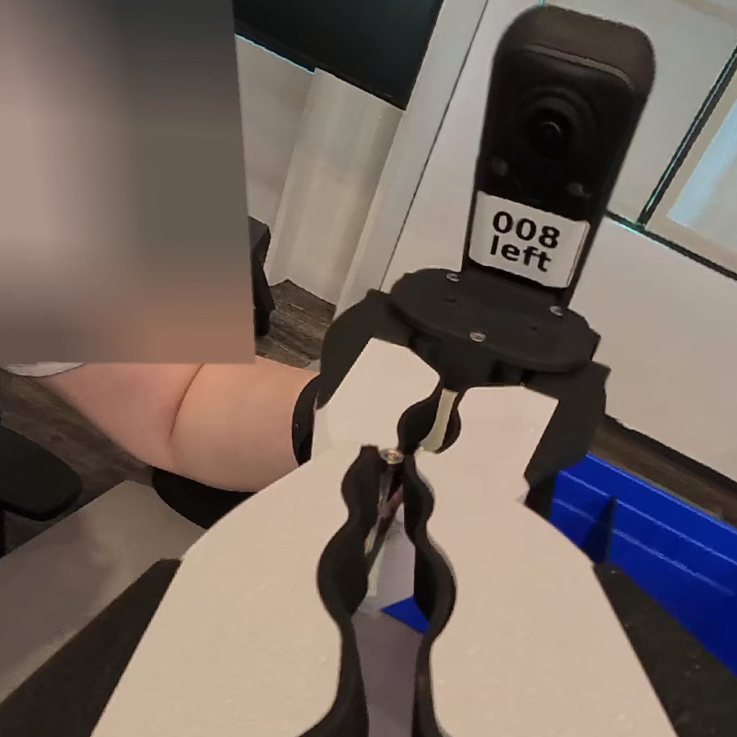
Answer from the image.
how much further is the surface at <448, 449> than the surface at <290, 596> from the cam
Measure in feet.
~0.3 feet
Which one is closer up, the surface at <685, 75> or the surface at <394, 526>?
the surface at <394, 526>
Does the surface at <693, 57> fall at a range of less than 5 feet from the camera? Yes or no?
no
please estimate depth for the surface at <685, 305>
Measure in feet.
~8.8 feet
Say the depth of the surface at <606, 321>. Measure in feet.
~9.2 feet
